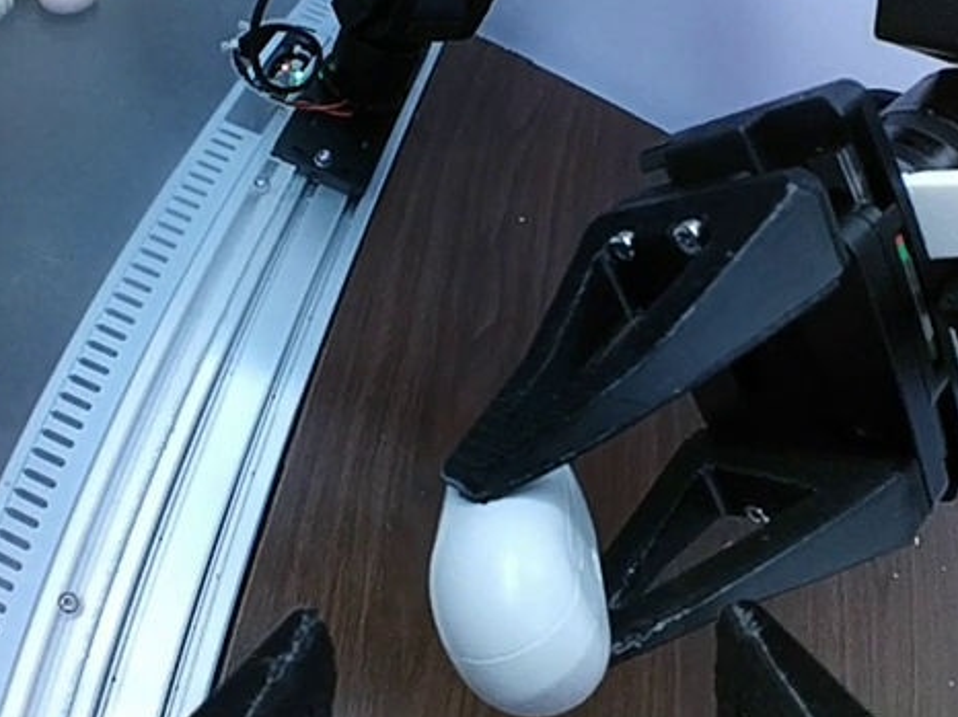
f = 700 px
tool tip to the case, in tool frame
0.1 centimeters to the left, 0.6 centimeters up and 0.4 centimeters forward in the hand's frame.
